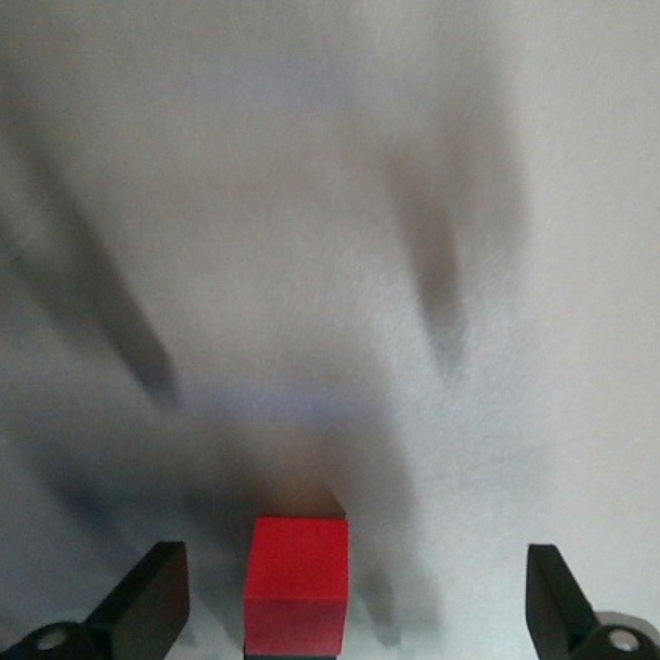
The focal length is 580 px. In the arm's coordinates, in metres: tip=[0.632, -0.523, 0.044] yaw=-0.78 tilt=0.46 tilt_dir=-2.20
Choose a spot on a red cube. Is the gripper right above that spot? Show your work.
Red cube: at (298, 568)
Going straight down, the gripper lands at: (354, 466)
Offset right in the picture ≈ -0.021 m
Offset up in the picture ≈ -0.020 m
Picture right, in the arm's axes = (cos(yaw), sin(yaw)) = (cos(-0.78), sin(-0.78)) = (0.711, -0.703)
Picture up, in the arm's axes = (-sin(yaw), cos(yaw)) = (0.703, 0.711)
Move = offset right * picture right + offset up * picture up = -0.021 * (0.711, -0.703) + (-0.020) * (0.703, 0.711) = (-0.029, 0.001) m
New position = tip + move = (0.632, -0.523) + (-0.029, 0.001) = (0.603, -0.522) m
Length of the move = sqrt((-0.029)^2 + 0.001^2) = 0.029 m
Lined up (within 0.02 m)? 0.029 >= 0.02, so no
